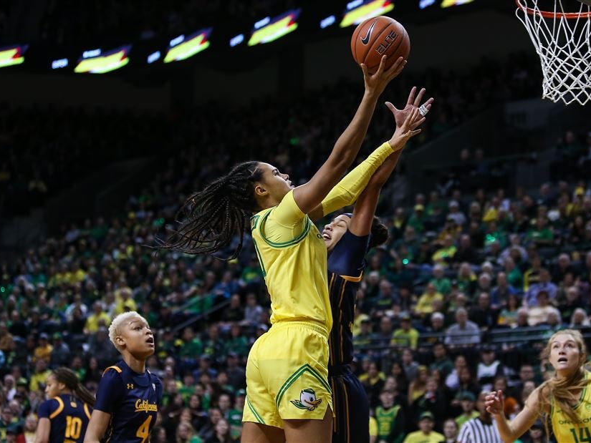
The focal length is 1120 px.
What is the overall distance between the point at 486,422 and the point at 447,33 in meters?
15.2

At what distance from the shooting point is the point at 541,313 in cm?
1328

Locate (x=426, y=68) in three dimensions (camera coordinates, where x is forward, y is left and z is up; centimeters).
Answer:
(2467, -290, 340)

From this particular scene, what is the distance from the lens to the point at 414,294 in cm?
1577

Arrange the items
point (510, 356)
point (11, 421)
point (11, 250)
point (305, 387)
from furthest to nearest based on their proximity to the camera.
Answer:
point (11, 250) > point (11, 421) > point (510, 356) > point (305, 387)

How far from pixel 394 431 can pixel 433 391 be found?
612 millimetres

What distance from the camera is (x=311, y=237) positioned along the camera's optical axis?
16.2ft

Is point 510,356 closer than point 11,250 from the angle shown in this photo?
Yes

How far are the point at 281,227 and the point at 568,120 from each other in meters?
16.2

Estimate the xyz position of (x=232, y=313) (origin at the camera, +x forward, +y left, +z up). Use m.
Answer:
(17.58, 0.99, -1.44)

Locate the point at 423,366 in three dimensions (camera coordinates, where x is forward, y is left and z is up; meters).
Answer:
(13.20, -1.52, -1.72)

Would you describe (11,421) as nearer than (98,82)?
Yes

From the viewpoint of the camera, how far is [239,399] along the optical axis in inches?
542

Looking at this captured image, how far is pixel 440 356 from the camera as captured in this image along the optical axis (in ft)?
42.6

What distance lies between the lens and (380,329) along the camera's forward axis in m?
14.9

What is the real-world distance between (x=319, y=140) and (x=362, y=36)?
18.6 m

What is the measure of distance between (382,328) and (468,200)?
506 centimetres

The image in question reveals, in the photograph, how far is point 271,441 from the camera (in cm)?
491

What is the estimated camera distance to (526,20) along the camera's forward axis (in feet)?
25.9

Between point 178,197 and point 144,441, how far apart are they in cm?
1792

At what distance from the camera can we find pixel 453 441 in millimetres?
11484

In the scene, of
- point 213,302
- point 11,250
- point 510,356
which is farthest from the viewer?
point 11,250

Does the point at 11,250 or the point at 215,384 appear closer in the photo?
the point at 215,384
